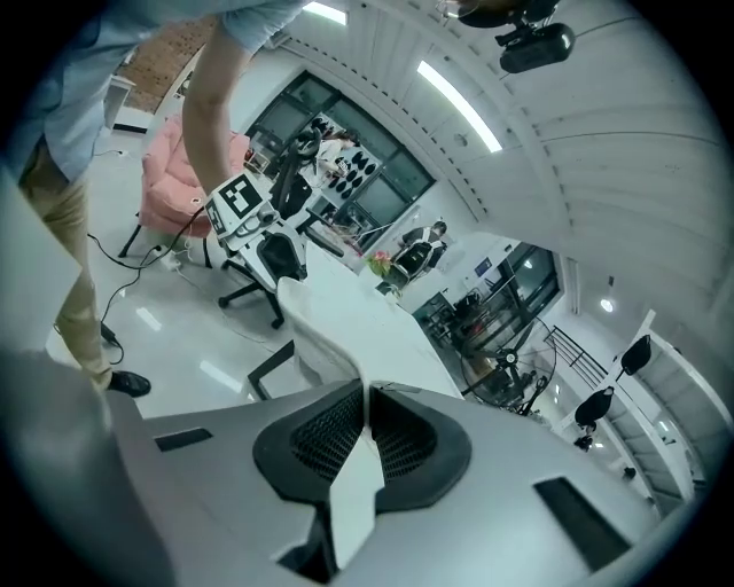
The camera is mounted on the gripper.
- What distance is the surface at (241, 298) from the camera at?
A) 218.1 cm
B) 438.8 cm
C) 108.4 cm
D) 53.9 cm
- C
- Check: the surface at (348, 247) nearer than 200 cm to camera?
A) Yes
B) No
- B
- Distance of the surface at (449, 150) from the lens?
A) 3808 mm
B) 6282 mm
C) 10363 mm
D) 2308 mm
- D
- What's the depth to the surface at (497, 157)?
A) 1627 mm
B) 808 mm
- A
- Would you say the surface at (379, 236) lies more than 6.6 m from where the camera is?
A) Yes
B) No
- B
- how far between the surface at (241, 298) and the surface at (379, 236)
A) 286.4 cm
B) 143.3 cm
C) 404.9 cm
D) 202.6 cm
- A
